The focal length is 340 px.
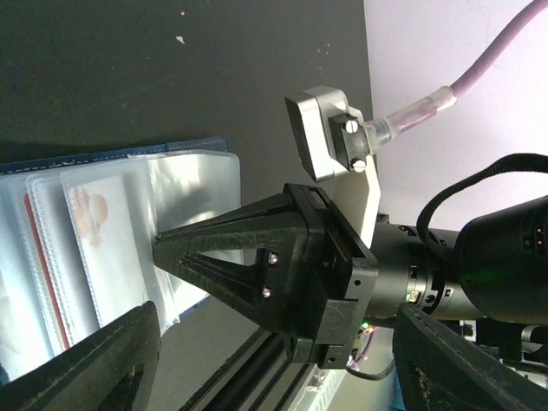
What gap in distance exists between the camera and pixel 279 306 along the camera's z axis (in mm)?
175

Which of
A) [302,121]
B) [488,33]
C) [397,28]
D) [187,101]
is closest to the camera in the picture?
[302,121]

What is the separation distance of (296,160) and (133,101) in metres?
0.195

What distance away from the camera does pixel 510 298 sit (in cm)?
14.7

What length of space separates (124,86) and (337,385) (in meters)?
0.419

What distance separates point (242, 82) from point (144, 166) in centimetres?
13.1

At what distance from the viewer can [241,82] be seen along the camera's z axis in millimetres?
270

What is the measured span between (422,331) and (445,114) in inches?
26.56

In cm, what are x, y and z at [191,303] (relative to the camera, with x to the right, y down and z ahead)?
(-5.0, 5.9, 20.4)

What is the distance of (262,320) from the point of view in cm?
18.0

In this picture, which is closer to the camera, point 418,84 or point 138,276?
point 138,276

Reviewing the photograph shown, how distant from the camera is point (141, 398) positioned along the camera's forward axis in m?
0.084

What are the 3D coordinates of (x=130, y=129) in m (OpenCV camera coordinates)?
(-0.076, -0.040, 0.181)

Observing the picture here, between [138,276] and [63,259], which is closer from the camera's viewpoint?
[63,259]

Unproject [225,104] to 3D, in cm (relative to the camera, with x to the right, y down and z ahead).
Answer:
(-3.6, -7.5, 25.3)

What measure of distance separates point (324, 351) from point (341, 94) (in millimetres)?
122

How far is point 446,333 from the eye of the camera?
7.4cm

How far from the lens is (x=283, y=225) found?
0.548ft

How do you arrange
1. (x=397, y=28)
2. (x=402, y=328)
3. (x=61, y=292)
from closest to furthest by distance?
(x=402, y=328) < (x=61, y=292) < (x=397, y=28)

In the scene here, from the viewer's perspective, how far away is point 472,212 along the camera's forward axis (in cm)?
66.7

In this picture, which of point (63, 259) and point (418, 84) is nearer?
point (63, 259)

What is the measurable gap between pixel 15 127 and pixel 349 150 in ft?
0.447

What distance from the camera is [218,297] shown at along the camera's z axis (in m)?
0.182
